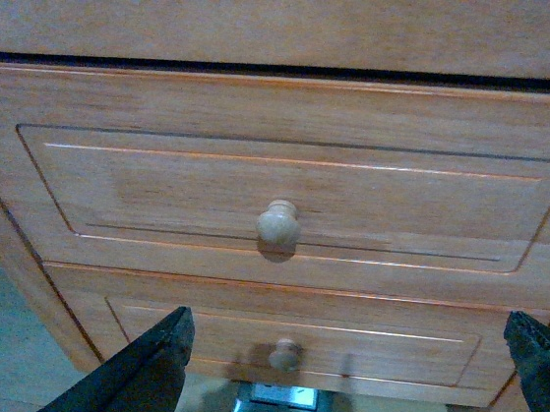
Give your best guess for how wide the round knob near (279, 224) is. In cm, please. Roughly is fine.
Just about 2 cm.

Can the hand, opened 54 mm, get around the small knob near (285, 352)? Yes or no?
Yes

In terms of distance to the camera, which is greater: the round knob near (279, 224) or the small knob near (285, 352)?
I'd go with the small knob.

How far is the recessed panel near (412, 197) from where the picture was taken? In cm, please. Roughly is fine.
The depth is 21 cm.

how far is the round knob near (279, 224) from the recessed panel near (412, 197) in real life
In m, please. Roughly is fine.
approx 0.07 m

